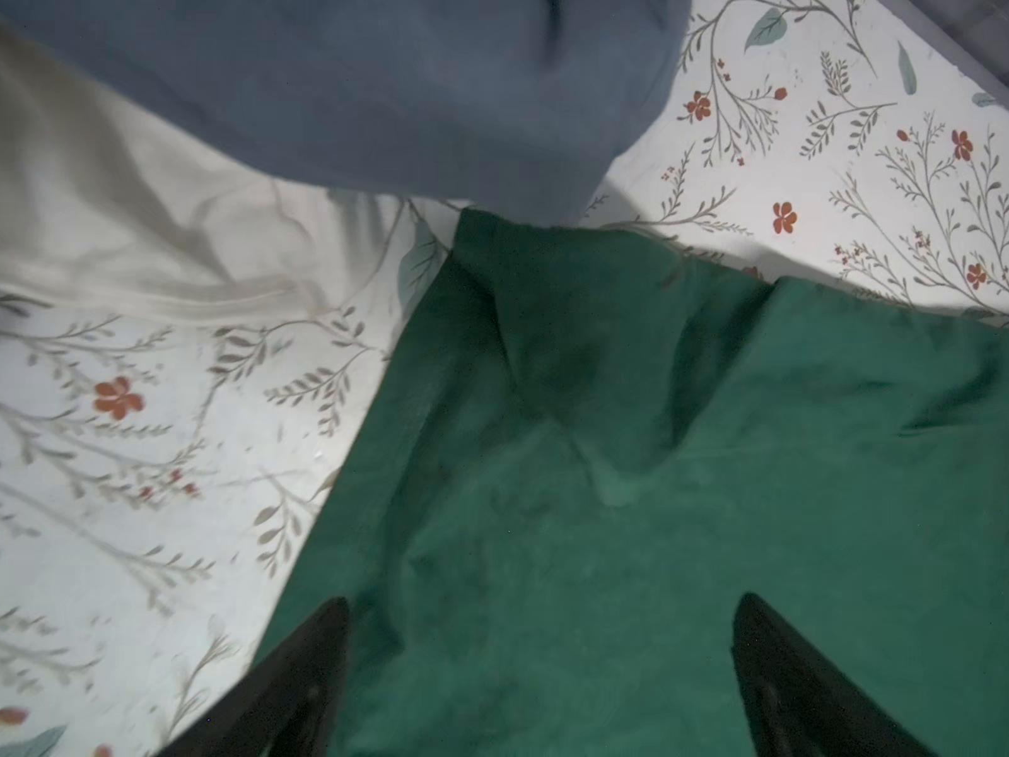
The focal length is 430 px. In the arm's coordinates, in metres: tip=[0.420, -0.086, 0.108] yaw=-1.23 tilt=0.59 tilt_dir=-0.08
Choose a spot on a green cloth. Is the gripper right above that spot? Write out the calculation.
Green cloth: at (650, 434)
Spot straight below the gripper: (480, 524)
Error right in the image ≈ 0.065 m
Error up in the image ≈ 0.035 m
Image right, in the arm's axes = (cos(yaw), sin(yaw)) = (cos(-1.23), sin(-1.23)) = (0.334, -0.942)
Image up, in the arm's axes = (-sin(yaw), cos(yaw)) = (0.942, 0.334)
Move = error right × image right + error up × image up = 0.065 × (0.334, -0.942) + 0.035 × (0.942, 0.334) = (0.055, -0.050) m
Goal = tip + move = (0.420, -0.086) + (0.055, -0.050) = (0.475, -0.136) m
Length of the move = √(0.055² + (-0.050)²) = 0.074 m
Lined up (within 0.02 m)? 0.074 ≥ 0.02, so no
